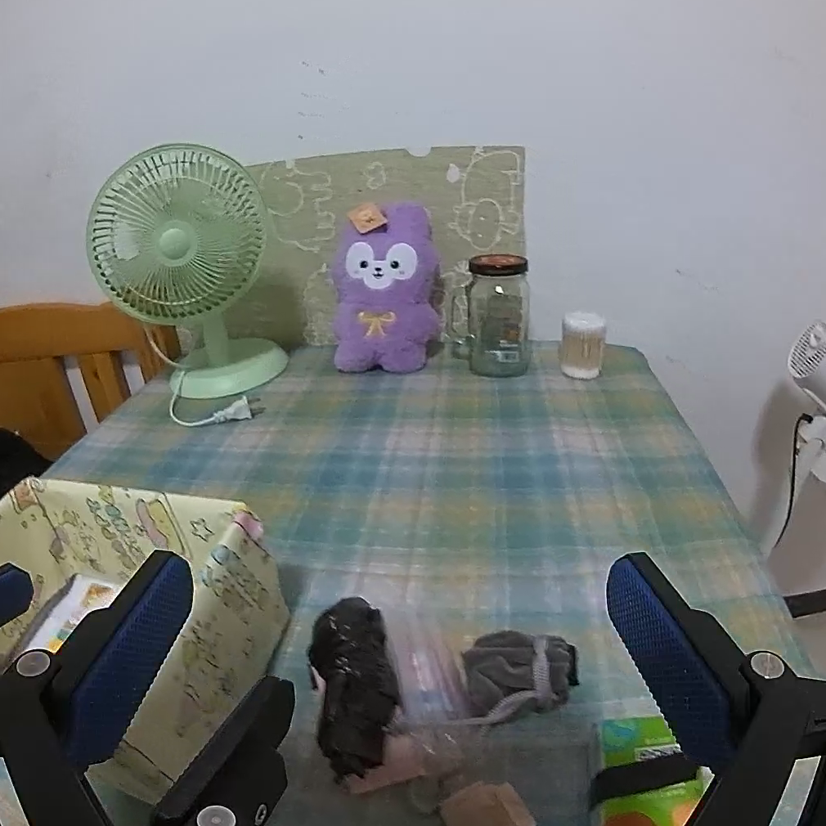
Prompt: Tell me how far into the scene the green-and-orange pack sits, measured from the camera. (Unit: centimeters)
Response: 16.9

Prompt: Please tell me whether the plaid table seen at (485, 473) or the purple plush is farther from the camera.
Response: purple plush

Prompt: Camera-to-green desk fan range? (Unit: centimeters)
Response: 50.4

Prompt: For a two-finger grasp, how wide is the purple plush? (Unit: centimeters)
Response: 12.9

